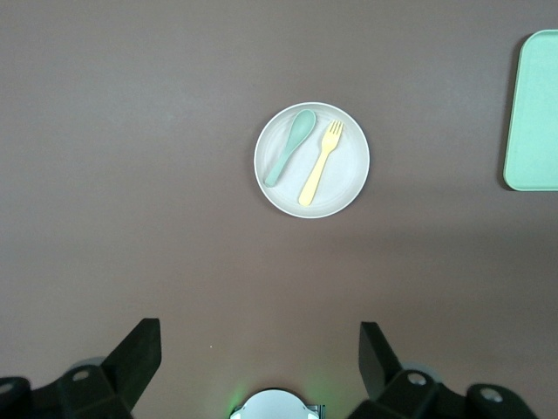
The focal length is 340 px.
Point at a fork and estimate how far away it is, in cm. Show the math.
Location: (318, 162)
Opposite edges: (304, 205), (338, 120)
Size in pixels = √((338 − 304)² + (205 − 120)²) = 92 px
True size ≈ 16.1 cm
Distance = focal length × true size ÷ size in pixels = 340 × 16.1 ÷ 92 = 59.5 cm
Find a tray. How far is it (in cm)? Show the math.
Location: (533, 113)
Opposite edges: (530, 36), (530, 190)
Size in pixels = 190 − 36 = 154 px
True size ≈ 26.0 cm
Distance = focal length × true size ÷ size in pixels = 340 × 26.0 ÷ 154 = 57.4 cm
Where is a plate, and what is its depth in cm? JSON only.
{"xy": [344, 188], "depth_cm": 61.2}
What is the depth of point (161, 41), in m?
0.569
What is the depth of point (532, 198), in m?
0.618
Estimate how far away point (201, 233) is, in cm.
63.7
